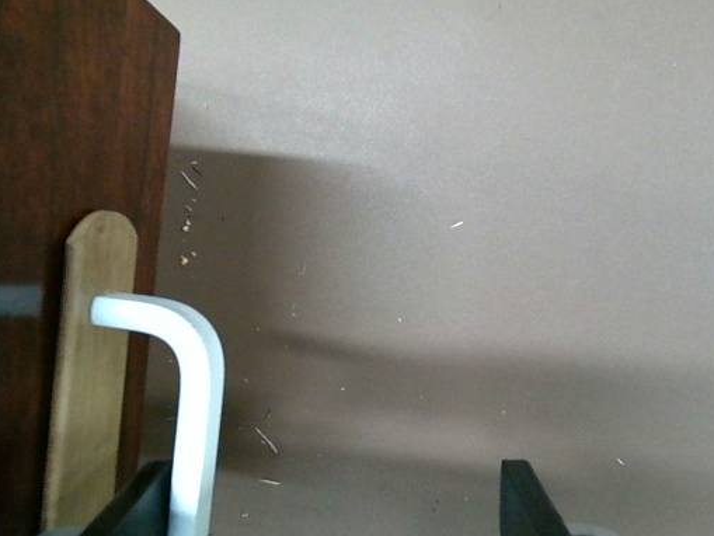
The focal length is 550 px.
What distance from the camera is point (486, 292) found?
26.7 centimetres

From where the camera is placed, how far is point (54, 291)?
0.14 m

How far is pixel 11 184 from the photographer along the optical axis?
4.73 inches

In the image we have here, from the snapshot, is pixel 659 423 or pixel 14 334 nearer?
pixel 14 334

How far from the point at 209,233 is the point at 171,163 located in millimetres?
42

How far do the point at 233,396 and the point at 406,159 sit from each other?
0.15 meters

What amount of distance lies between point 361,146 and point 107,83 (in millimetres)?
142

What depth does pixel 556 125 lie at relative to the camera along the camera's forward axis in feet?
0.85

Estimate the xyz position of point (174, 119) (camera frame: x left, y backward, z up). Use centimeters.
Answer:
(9.4, -28.4, 7.6)

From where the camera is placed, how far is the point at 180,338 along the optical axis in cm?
13.4

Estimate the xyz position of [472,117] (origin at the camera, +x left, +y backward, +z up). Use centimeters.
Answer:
(-5.6, -26.4, 7.4)

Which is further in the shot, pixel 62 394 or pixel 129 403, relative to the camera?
pixel 129 403

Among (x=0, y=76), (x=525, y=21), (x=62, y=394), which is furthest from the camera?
(x=525, y=21)

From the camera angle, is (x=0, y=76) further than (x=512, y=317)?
No

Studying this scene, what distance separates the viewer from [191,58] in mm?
282

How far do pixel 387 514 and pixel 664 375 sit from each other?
0.510ft

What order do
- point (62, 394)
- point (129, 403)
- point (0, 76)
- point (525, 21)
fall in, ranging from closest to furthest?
point (0, 76) → point (62, 394) → point (129, 403) → point (525, 21)

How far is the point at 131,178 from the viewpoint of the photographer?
0.16 m

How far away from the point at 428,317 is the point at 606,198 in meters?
0.10

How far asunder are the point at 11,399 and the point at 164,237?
0.17 metres

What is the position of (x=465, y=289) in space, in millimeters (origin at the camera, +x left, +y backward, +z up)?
(-54, -268, -11)

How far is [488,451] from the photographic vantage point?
0.890 ft

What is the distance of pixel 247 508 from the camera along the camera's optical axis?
0.953ft
